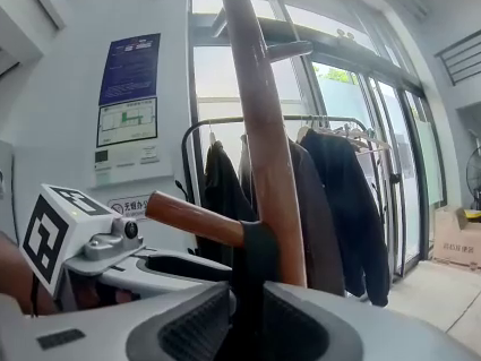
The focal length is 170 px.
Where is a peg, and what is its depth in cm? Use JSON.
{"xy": [189, 215], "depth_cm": 10.1}
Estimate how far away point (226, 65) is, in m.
1.130
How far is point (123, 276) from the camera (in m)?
0.102
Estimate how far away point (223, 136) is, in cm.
75.1
